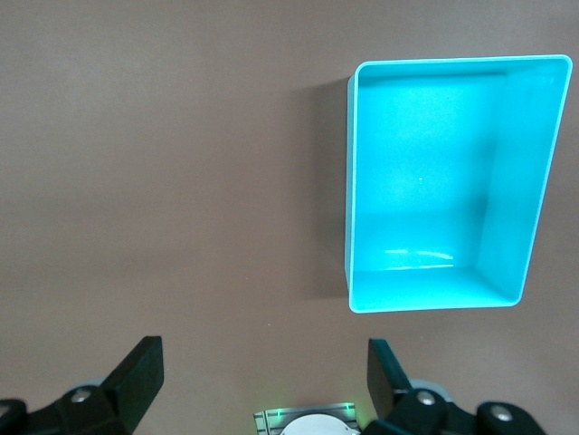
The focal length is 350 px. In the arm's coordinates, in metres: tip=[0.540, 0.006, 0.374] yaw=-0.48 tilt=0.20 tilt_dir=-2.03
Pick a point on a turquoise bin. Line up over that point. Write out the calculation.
Turquoise bin: at (426, 181)
Spot straight below the gripper: (280, 181)
Error right in the picture ≈ 0.220 m
Error up in the picture ≈ -0.003 m
Picture right, in the arm's axes = (cos(yaw), sin(yaw)) = (cos(-0.48), sin(-0.48)) = (0.887, -0.462)
Picture up, in the arm's axes = (-sin(yaw), cos(yaw)) = (0.462, 0.887)
Move = error right × picture right + error up × picture up = 0.220 × (0.887, -0.462) + (-0.003) × (0.462, 0.887) = (0.194, -0.104) m
New position = tip + move = (0.540, 0.006) + (0.194, -0.104) = (0.734, -0.098) m
Distance to move = √(0.194² + (-0.104)²) = 0.220 m
Lined up already (within 0.02 m)? 0.220 ≥ 0.02, so no
